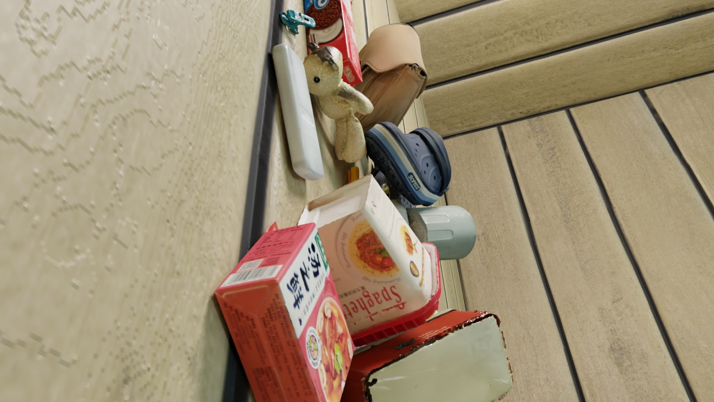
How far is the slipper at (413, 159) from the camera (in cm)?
74.7
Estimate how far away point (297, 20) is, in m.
0.58
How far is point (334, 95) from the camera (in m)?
0.59
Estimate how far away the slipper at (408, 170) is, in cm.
94.1
